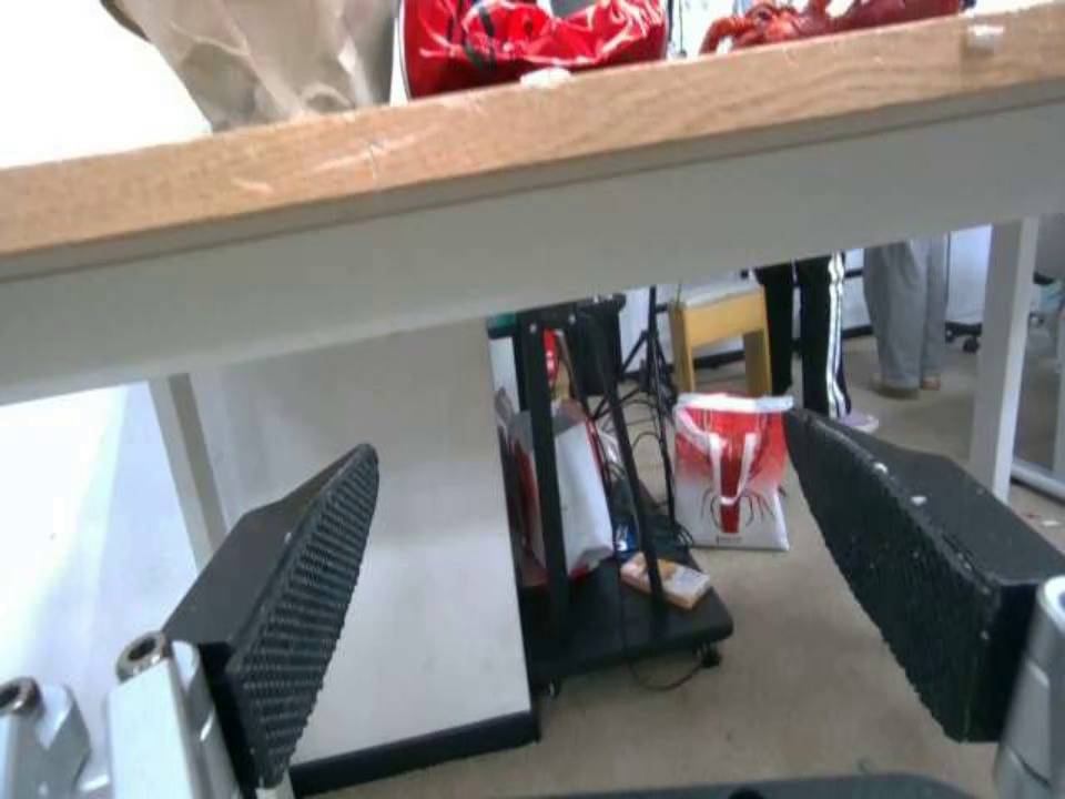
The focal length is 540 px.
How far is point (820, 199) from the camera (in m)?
0.28
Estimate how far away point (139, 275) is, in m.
0.25
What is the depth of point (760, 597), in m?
1.25
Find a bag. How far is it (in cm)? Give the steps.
Pixel: (730, 447)
Edges: (675, 471), (781, 472)
Apparent size = sqrt((781 - 675)^2 + (472 - 471)^2) = 106 px
True size: about 25.9 cm
Depth = focal length * true size / apparent size = 540 * 25.9 / 106 = 131.9 cm
